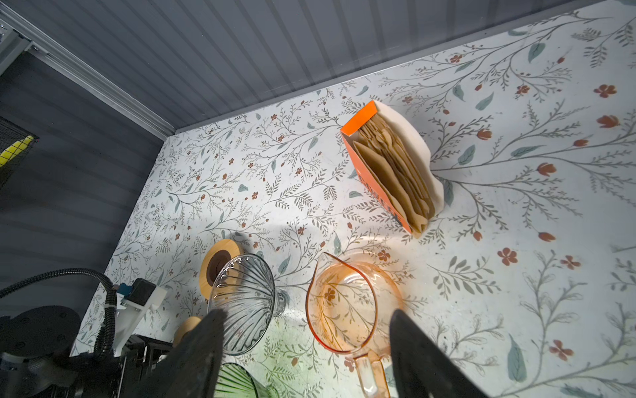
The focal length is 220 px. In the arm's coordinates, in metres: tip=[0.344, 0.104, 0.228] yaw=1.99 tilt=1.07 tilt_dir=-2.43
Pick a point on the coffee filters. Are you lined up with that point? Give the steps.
Coffee filters: at (396, 162)
Spot straight below the gripper: (373, 326)
Offset right in the picture ≈ 0.048 m
Offset up in the picture ≈ 0.155 m
Picture right, in the arm's axes = (cos(yaw), sin(yaw)) = (cos(1.99), sin(1.99)) = (-0.407, 0.913)
Picture up, in the arm's axes = (-sin(yaw), cos(yaw)) = (-0.913, -0.407)
Move = offset right × picture right + offset up × picture up = 0.048 × (-0.407, 0.913) + 0.155 × (-0.913, -0.407) = (-0.161, -0.019) m
Goal = tip + move = (0.344, 0.104) + (-0.161, -0.019) = (0.183, 0.085) m
Length of the move = √((-0.161)² + (-0.019)²) = 0.162 m
Lined up (within 0.02 m)? 0.162 ≥ 0.02, so no
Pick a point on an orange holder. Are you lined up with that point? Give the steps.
Orange holder: at (358, 120)
Spot straight below the gripper: (373, 326)
Offset right in the picture ≈ 0.019 m (as if seen from straight overhead; perspective puts the point's pixel left of the landing spot)
Offset up in the picture ≈ 0.202 m
Picture right, in the arm's axes = (cos(yaw), sin(yaw)) = (cos(1.99), sin(1.99)) = (-0.407, 0.913)
Picture up, in the arm's axes = (-sin(yaw), cos(yaw)) = (-0.913, -0.407)
Move = offset right × picture right + offset up × picture up = 0.019 × (-0.407, 0.913) + 0.202 × (-0.913, -0.407) = (-0.192, -0.065) m
Goal = tip + move = (0.344, 0.104) + (-0.192, -0.065) = (0.152, 0.039) m
Length of the move = √((-0.192)² + (-0.065)²) = 0.203 m
Lined up (within 0.02 m)? 0.203 ≥ 0.02, so no
